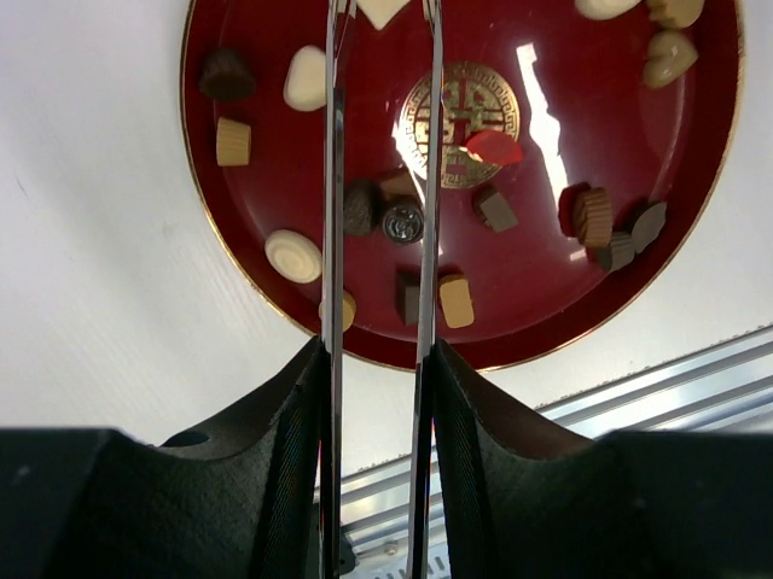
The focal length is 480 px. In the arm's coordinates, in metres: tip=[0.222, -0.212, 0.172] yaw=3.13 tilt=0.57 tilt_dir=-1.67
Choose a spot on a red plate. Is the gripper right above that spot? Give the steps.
Red plate: pixel (261, 181)
Where the gripper would land: (364, 246)
Offset right in the picture ≈ -0.060 m
Offset up in the picture ≈ 0.040 m
Picture right, in the arm's axes = (cos(yaw), sin(yaw)) = (cos(3.13), sin(3.13)) = (-1.000, 0.012)
Picture up, in the arm's axes = (-sin(yaw), cos(yaw)) = (-0.012, -1.000)
Move = offset right × picture right + offset up × picture up = -0.060 × (-1.000, 0.012) + 0.040 × (-0.012, -1.000) = (0.060, -0.041) m
Target = tip + move = (0.222, -0.212) + (0.060, -0.041) = (0.282, -0.253) m
Distance to move = √(0.060² + (-0.041)²) = 0.073 m
Lined up (within 0.02 m)? 0.073 ≥ 0.02, so no
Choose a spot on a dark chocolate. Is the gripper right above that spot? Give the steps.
Dark chocolate: pixel (362, 208)
Where the gripper would land: (364, 246)
Offset right in the picture ≈ -0.001 m
Offset up in the picture ≈ 0.027 m
Picture right, in the arm's axes = (cos(yaw), sin(yaw)) = (cos(3.13), sin(3.13)) = (-1.000, 0.012)
Picture up, in the arm's axes = (-sin(yaw), cos(yaw)) = (-0.012, -1.000)
Move = offset right × picture right + offset up × picture up = -0.001 × (-1.000, 0.012) + 0.027 × (-0.012, -1.000) = (0.001, -0.027) m
Target = tip + move = (0.222, -0.212) + (0.001, -0.027) = (0.223, -0.239) m
Distance to move = √(0.001² + (-0.027)²) = 0.027 m
Lined up (within 0.02 m)? 0.027 ≥ 0.02, so no
